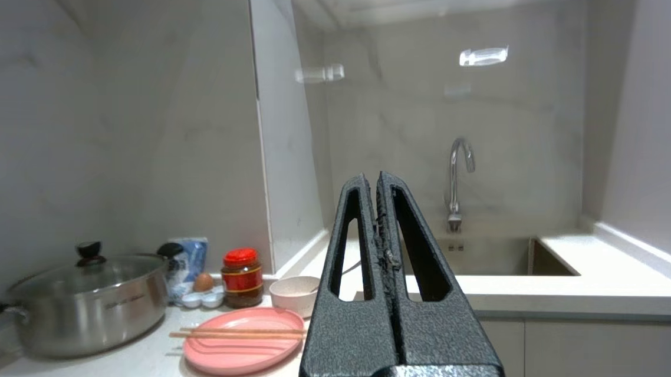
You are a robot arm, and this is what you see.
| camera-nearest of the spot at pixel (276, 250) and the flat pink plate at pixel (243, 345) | The flat pink plate at pixel (243, 345). |
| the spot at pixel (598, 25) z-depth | 115.6 cm. |
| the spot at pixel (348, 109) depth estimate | 143.0 cm. |
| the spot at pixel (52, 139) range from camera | 81.4 cm. |
